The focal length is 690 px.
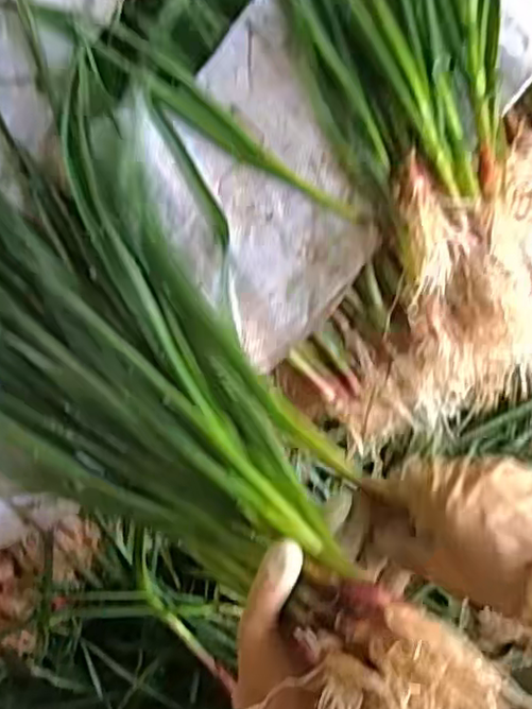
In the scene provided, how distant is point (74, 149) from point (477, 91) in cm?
32.6

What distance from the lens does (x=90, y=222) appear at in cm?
56.7

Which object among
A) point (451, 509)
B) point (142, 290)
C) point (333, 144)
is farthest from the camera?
point (333, 144)

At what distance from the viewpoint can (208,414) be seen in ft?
1.512

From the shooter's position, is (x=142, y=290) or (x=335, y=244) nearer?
(x=142, y=290)

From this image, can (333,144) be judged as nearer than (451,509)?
No

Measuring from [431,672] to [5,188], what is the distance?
0.526 meters

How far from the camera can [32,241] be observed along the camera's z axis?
23.48 inches

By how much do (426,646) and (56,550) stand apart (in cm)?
34.6

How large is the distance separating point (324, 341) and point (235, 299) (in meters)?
0.085

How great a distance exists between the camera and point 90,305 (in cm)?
53.7

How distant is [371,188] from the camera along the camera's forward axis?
1.854 ft

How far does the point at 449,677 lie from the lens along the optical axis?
324 millimetres

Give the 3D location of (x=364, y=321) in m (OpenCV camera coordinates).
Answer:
(0.084, -0.026, 0.597)

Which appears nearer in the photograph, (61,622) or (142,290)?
(142,290)

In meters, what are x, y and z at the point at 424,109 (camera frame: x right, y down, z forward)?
(0.119, -0.182, 0.552)

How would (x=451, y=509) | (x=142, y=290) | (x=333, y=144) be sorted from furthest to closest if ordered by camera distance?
(x=333, y=144), (x=142, y=290), (x=451, y=509)

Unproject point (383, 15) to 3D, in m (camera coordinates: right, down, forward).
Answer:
(0.089, -0.255, 0.565)

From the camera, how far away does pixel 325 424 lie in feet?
2.350

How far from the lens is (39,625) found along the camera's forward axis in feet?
1.852

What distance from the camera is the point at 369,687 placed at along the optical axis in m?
0.344

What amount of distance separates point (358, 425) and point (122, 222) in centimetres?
26.9

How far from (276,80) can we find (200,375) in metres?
0.265
